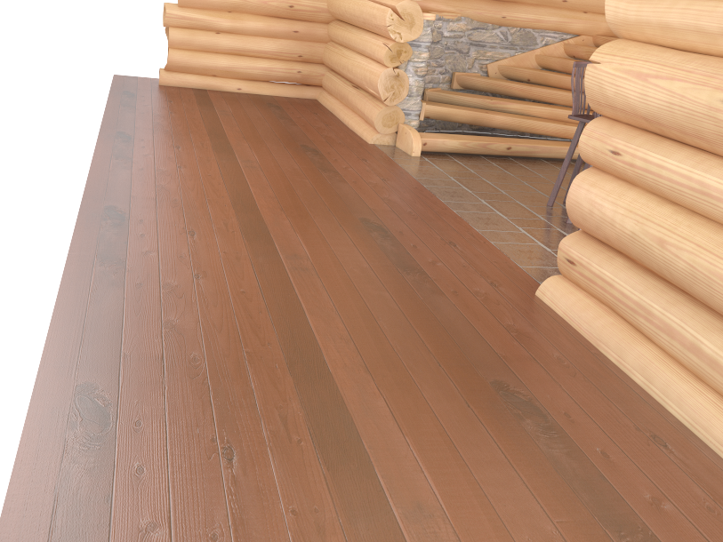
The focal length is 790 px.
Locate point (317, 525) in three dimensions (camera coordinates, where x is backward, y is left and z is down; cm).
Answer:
(-271, 15, 88)

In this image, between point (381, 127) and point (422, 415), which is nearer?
point (422, 415)

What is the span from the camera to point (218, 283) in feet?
15.2

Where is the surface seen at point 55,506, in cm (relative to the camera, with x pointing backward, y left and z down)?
(-263, 103, 79)

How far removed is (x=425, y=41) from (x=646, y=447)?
6423mm

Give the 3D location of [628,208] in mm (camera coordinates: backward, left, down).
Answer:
(-4373, -1466, -345)

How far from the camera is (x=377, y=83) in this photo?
8908mm

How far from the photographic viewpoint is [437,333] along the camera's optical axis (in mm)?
4372

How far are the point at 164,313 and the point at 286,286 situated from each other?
0.84m

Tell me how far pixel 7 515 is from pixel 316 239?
132 inches

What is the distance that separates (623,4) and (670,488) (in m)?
2.82

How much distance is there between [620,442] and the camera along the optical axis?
138 inches

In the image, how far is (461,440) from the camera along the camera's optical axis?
3361 millimetres

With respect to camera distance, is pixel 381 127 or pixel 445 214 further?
pixel 381 127

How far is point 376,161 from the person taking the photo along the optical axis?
329 inches

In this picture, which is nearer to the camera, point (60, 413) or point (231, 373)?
point (60, 413)

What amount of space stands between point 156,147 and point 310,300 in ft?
12.6

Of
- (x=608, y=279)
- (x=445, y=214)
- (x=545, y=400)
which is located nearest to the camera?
(x=545, y=400)

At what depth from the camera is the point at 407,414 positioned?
138 inches

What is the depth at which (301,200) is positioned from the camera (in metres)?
6.57

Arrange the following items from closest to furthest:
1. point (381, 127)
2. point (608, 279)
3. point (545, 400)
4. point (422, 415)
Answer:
point (422, 415) → point (545, 400) → point (608, 279) → point (381, 127)

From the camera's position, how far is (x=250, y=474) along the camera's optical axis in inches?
116

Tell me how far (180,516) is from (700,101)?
3.00m
